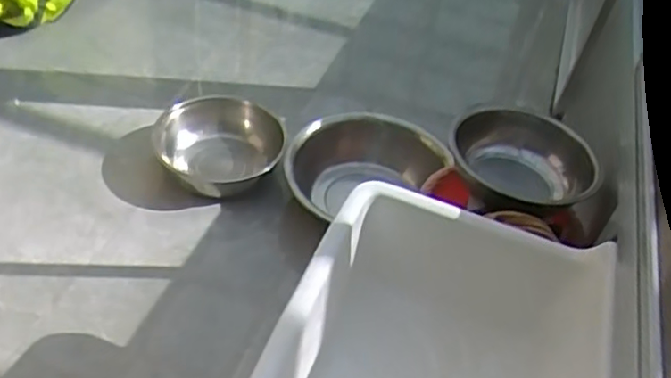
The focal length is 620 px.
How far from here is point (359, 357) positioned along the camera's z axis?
1.004 m

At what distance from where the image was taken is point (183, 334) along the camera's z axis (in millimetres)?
1283

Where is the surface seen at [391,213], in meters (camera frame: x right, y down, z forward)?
(0.089, 0.039, 0.988)

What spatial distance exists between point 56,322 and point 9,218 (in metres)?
0.266

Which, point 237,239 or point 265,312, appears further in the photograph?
point 237,239

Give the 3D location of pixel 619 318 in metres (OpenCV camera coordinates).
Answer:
(0.350, 0.160, 0.767)

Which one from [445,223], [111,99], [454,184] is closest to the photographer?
[445,223]

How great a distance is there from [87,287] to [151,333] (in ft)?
0.605

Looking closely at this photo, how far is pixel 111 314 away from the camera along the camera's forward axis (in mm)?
1281

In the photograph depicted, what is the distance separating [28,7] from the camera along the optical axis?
5.605 feet

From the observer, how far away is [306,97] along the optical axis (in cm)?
211.6

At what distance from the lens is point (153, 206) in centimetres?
150.6

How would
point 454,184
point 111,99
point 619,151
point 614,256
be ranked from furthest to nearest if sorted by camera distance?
point 111,99, point 454,184, point 619,151, point 614,256

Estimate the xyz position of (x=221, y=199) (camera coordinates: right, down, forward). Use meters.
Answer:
(-0.279, 0.025, 1.525)

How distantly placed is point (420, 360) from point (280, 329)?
0.345 meters

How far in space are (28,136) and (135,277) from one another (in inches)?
20.75

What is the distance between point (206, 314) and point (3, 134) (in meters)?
0.733

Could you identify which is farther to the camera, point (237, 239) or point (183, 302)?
point (237, 239)

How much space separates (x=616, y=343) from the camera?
2.488 feet

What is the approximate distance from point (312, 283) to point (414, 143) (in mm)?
883

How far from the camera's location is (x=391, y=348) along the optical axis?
1.020m

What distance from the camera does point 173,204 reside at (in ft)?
4.945

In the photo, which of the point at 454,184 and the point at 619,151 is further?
the point at 454,184
